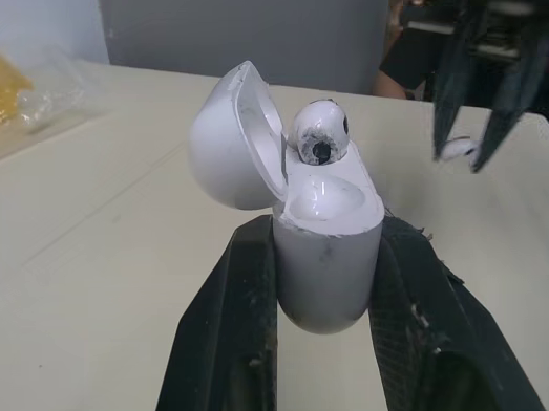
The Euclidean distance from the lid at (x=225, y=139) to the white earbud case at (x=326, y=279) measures 1.2 inches.
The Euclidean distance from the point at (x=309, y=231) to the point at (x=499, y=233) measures 11.3 inches.
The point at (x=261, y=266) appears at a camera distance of 2.7 inches.
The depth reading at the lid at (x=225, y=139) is 2.8 inches.
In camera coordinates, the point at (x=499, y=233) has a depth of 12.0 inches.
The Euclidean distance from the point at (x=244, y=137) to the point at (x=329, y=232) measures 0.9 inches.
